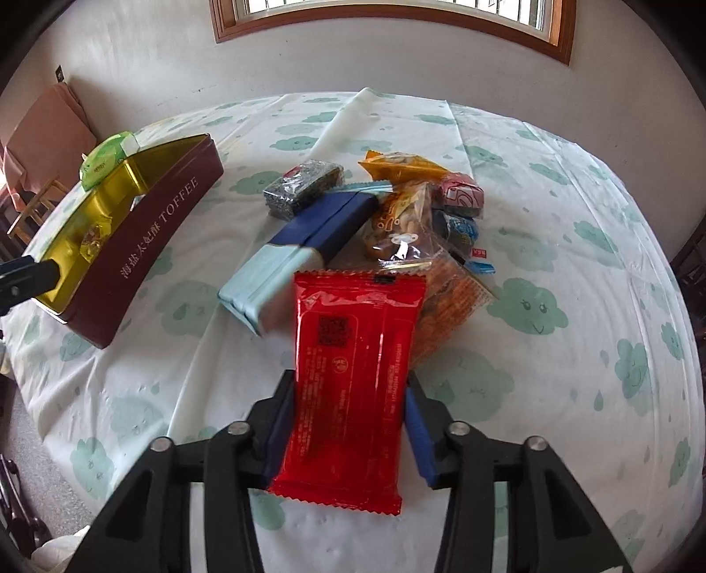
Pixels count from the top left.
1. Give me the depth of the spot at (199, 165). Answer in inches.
about 8.5 in
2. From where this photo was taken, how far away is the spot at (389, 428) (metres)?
about 0.103 m
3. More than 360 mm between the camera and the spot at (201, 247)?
no
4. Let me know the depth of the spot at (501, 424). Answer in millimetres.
about 117 mm
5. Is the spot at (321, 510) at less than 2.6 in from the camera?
no
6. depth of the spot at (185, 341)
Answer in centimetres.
about 15.1 cm
